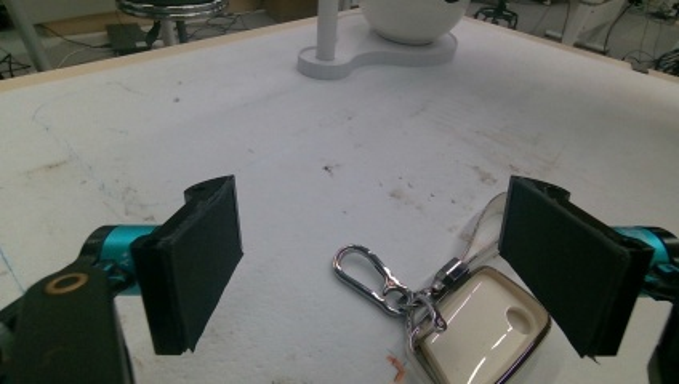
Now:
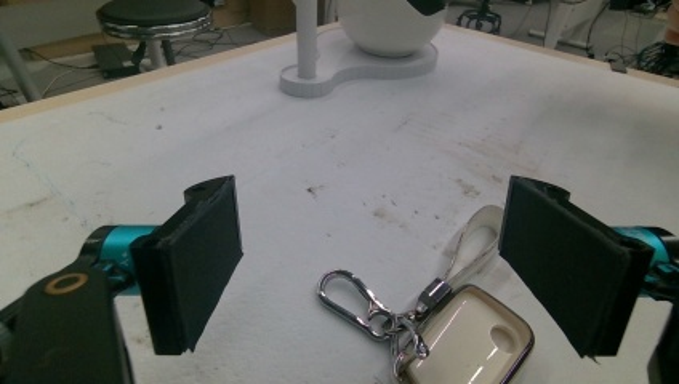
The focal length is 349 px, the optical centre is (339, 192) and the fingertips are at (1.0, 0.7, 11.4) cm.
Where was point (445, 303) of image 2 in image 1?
[462, 283]
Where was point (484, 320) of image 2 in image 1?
[500, 302]
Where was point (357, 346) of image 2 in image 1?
[372, 319]
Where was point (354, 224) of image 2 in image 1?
[371, 203]
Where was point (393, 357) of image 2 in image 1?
[408, 332]
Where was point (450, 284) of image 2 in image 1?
[467, 264]
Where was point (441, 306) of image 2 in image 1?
[457, 285]
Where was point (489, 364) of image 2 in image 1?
[504, 343]
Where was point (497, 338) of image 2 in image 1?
[512, 319]
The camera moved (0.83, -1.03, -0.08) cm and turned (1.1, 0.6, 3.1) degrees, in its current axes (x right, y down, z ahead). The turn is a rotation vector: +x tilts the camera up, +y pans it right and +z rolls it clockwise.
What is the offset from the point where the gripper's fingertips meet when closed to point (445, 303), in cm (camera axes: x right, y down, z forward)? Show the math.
Match in image 1: (462, 283)
Lens distortion: small
Without the rotation = (462, 283) rotated by (-1.1, -0.6, -3.1) degrees = (463, 283)
Disparity in y = 283 - 303 = -20 px
Pixels from centre = 283 - 192 = 91 px
Depth = (focal length * move down - pixels from centre * move ahead) / disparity = (349 * (-1.03) - 91 * (-0.08)) / (-20) = (-359.47 - (-7.28)) / (-20) = -352.19 / (-20) = 17.6 cm
Right of the camera = (x - centre x) * depth / focal length = (445 - 339) * 17.6 / 349 = 5.3 cm
Down from the camera = (y - centre y) * depth / focal length = (303 - 192) * 17.6 / 349 = 5.6 cm
From the fingertips = (right, down, depth) - fingertips = (5.3, 5.6, 17.6) - (1.0, 0.7, 11.4) = (4.3, 4.9, 6.2) cm
If I closed now, would that point be between the fingertips? no
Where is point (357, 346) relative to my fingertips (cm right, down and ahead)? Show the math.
Match in image 1: (372, 319)
Lens distortion: small
Without the rotation = (372, 319) rotated by (-1.1, -0.6, -3.1) degrees = (376, 325)
Disparity in y = 325 - 346 = -21 px
Pixels from centre = 325 - 192 = 133 px
Depth = (focal length * move down - pixels from centre * move ahead) / disparity = (349 * (-1.03) - 133 * (-0.08)) / (-21) = (-359.47 - (-10.64)) / (-21) = -348.83 / (-21) = 16.6 cm
Right of the camera = (x - centre x) * depth / focal length = (357 - 339) * 16.6 / 349 = 0.9 cm
Down from the camera = (y - centre y) * depth / focal length = (346 - 192) * 16.6 / 349 = 7.3 cm
From the fingertips = (right, down, depth) - fingertips = (0.9, 7.3, 16.6) - (1.0, 0.7, 11.4) = (-0.1, 6.6, 5.2) cm
If I closed now, would that point be between the fingertips? no
